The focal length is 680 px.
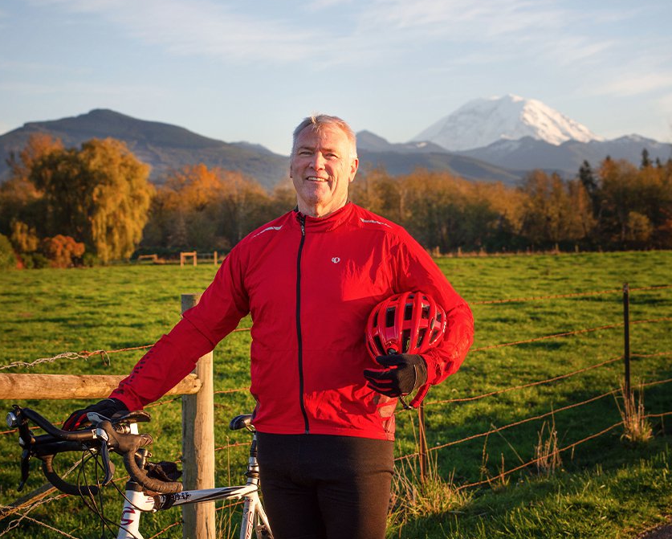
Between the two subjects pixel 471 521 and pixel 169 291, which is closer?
pixel 471 521

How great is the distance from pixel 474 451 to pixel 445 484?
10.5 feet

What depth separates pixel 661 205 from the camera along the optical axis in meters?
59.1

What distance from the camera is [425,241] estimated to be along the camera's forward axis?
66.4 m

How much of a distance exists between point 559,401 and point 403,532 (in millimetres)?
6524

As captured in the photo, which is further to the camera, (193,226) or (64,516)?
(193,226)

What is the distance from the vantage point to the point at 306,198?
8.81 ft

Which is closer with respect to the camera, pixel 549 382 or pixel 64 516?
pixel 64 516

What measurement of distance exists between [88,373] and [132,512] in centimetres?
1055

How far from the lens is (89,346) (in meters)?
14.6

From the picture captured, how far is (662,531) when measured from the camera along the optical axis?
4.77 m

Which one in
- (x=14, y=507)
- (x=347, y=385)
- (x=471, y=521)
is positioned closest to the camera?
(x=347, y=385)

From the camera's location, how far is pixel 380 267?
8.62 ft

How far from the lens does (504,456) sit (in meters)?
8.29

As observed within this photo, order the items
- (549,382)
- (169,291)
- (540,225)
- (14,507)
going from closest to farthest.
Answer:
(14,507), (549,382), (169,291), (540,225)

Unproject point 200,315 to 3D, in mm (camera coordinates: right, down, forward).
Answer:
(-569, 192, 2854)

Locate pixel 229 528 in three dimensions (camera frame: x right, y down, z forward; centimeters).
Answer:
(-64, 155, 405)

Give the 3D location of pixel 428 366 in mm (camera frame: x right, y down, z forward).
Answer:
(326, 343, 2399)

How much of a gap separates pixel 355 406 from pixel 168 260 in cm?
4812

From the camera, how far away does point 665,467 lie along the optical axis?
5973 millimetres

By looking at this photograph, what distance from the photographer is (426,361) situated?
7.90 ft

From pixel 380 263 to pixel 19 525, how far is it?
463cm

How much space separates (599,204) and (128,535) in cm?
6782
